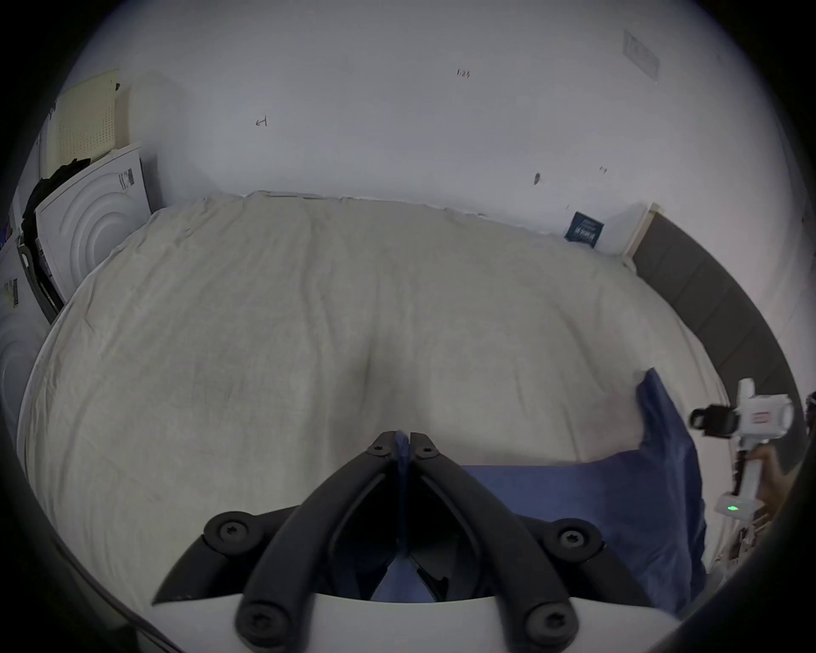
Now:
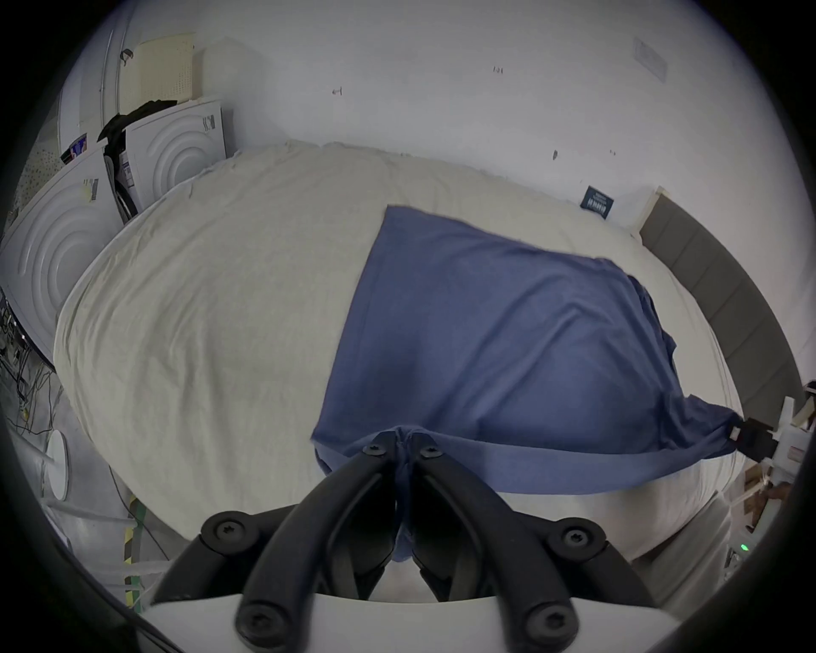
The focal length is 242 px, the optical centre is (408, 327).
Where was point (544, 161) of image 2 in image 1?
[524, 187]
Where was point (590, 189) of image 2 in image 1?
[578, 215]
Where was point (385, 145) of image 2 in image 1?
[323, 187]
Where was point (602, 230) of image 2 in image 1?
[601, 276]
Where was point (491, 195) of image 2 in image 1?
[464, 267]
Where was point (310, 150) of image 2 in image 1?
[227, 208]
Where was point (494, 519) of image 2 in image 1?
on the gripper
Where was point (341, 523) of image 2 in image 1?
on the gripper
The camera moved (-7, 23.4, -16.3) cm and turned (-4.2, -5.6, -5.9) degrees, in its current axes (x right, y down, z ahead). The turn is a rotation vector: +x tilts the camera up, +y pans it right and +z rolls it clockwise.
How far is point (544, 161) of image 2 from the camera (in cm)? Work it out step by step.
In image 1: (524, 187)
Lens distortion: too large to triangulate
Estimated depth ≈ 79.0 cm
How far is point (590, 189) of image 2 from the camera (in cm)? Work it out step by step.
In image 1: (578, 215)
Lens distortion: too large to triangulate
Estimated depth ≈ 81.1 cm
